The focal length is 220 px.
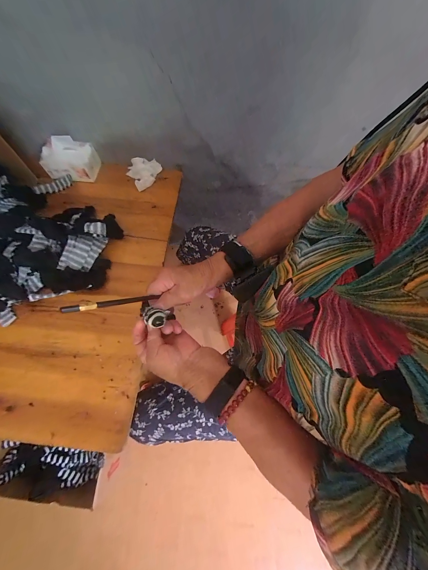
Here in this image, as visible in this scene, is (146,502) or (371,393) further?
(146,502)

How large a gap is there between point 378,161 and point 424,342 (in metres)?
0.173

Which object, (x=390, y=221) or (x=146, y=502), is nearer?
(x=390, y=221)

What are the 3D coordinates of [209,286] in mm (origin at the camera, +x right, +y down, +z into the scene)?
(-7, 2, 331)

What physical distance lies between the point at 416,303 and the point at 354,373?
0.064 meters

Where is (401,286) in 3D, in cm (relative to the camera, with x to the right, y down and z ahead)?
(12.3, 0.1, 14.2)

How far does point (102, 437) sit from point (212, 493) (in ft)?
2.018

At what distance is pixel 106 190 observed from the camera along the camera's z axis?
2.099 feet

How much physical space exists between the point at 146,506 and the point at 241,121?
1.206 m

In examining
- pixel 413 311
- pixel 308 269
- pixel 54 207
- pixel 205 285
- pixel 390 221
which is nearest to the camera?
pixel 413 311

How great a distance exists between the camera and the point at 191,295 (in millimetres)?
325

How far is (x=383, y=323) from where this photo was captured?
0.483ft

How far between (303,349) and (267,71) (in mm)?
519

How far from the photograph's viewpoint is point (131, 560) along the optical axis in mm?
667

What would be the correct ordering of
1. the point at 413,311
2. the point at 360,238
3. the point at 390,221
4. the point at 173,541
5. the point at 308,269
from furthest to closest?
the point at 173,541
the point at 308,269
the point at 360,238
the point at 390,221
the point at 413,311

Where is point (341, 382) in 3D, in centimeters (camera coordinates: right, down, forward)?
(9.9, 7.6, 16.9)

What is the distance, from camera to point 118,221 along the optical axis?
0.611m

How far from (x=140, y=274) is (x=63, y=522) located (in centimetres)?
82.9

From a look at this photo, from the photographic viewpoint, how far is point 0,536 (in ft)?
2.116

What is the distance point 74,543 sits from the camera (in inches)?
26.32

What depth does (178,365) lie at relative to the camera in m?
0.295

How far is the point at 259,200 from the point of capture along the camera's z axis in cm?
78.8

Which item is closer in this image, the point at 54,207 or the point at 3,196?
the point at 3,196
